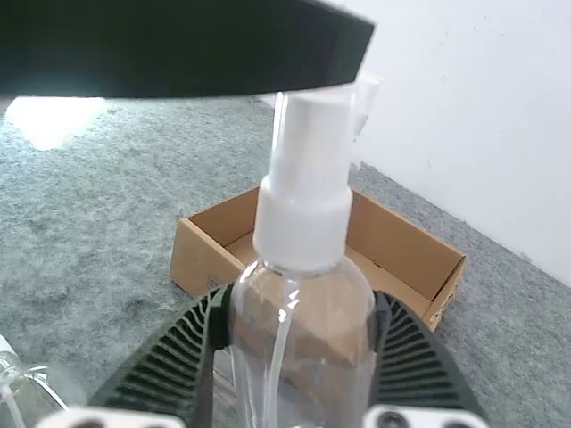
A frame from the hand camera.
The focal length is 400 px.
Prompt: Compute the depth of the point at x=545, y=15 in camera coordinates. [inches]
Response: ~14.5 in

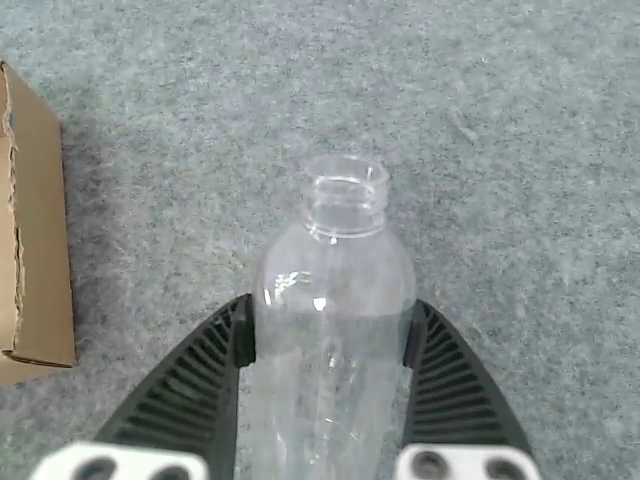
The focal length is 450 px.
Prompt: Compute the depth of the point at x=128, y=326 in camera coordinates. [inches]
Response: ~9.5 in

